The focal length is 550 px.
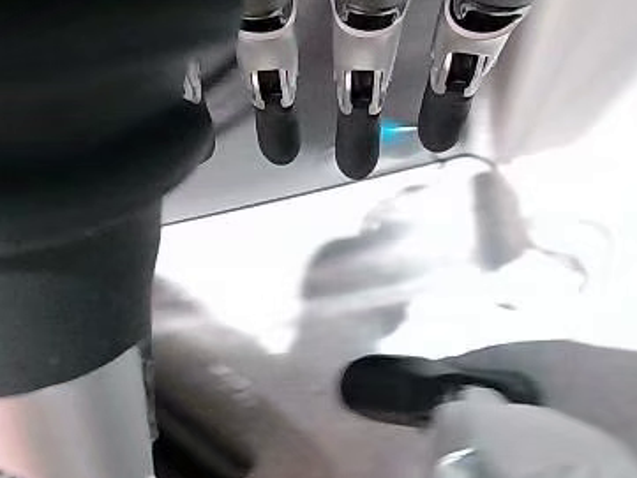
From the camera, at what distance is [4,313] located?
0.200ft

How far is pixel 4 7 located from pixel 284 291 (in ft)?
1.85

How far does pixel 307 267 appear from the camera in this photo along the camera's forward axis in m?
0.60

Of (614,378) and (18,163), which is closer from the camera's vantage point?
(18,163)

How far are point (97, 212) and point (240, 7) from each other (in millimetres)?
28

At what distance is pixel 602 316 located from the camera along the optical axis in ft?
1.81

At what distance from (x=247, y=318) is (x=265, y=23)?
0.49 meters

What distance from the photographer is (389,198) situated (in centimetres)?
58.6

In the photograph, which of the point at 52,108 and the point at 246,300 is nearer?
the point at 52,108

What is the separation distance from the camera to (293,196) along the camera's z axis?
0.61 meters

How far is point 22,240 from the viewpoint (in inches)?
2.21

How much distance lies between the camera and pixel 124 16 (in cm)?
5.2

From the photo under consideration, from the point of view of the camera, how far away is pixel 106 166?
5.9 cm

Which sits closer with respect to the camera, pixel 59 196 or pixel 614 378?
pixel 59 196

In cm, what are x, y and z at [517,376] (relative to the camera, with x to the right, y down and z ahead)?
(19.8, 13.8, 55.7)

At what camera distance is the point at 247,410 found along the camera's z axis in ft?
1.97

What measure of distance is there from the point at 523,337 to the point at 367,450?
0.646ft

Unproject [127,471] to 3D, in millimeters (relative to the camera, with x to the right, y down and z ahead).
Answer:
(-29, 35, 80)

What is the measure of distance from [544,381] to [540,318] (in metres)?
0.06

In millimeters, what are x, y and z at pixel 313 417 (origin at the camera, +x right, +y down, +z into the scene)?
(-6, 194, 589)
